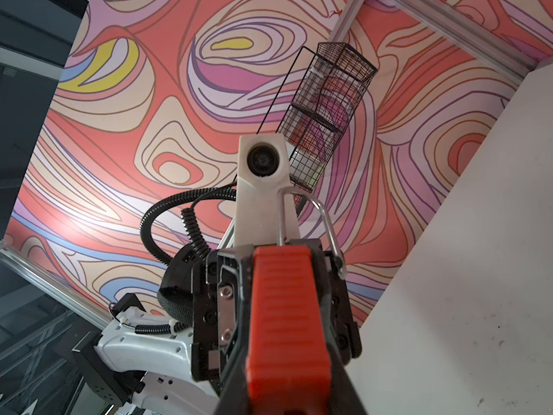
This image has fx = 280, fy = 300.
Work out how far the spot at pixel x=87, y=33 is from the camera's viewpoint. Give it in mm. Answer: 688 millimetres
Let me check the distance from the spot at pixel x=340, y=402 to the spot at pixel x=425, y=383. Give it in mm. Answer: 414 millimetres
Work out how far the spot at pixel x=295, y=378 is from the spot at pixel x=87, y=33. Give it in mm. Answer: 893 millimetres
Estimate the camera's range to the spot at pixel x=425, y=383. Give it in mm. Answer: 387 millimetres
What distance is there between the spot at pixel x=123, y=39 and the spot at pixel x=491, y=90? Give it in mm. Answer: 862 millimetres
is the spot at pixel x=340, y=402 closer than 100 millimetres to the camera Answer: yes
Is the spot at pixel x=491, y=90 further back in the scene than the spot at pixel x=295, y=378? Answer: yes
